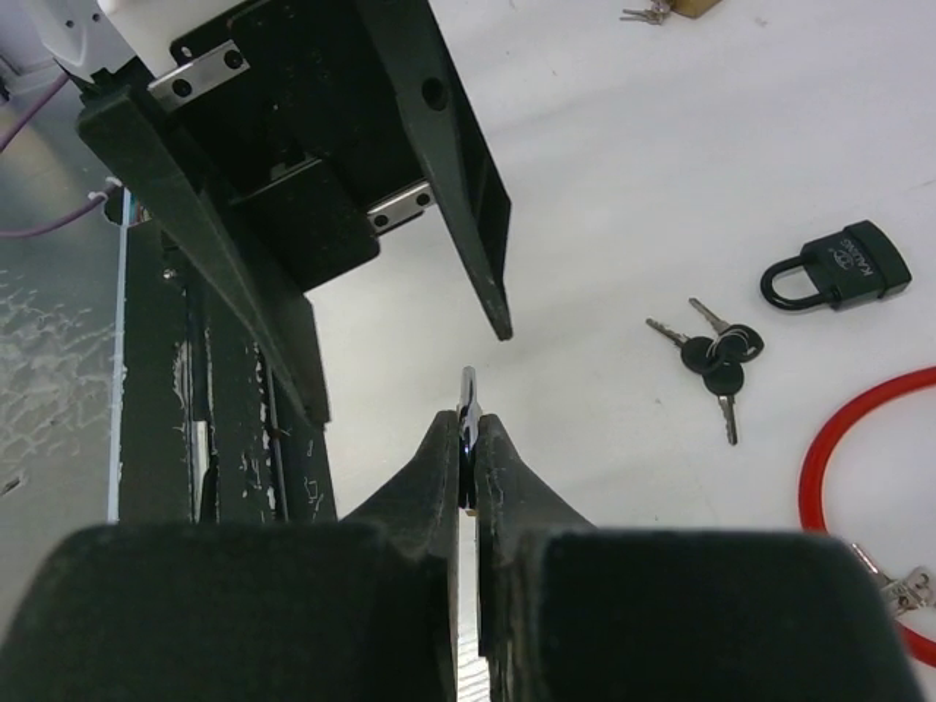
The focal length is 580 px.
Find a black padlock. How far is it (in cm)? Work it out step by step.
Position in the image: (853, 266)
Edge pixels: (818, 239), (845, 306)
Size in the image = sqrt((845 - 818)^2 + (306 - 239)^2) = 72 px
True size: about 5.2 cm
Depth = focal length * true size / size in the image = 580 * 5.2 / 72 = 41.9 cm
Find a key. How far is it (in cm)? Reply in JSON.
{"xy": [726, 380], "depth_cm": 38.9}
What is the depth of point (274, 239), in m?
0.223
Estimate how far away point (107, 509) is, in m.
0.424
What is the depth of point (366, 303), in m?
0.477
